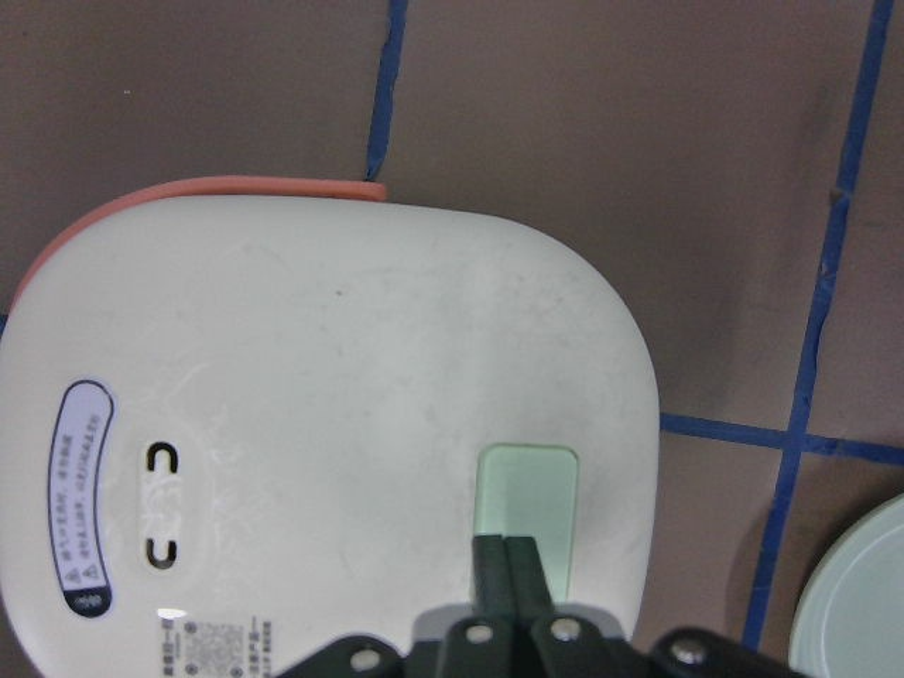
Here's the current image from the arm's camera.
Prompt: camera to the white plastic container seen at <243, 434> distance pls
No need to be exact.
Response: 6 inches

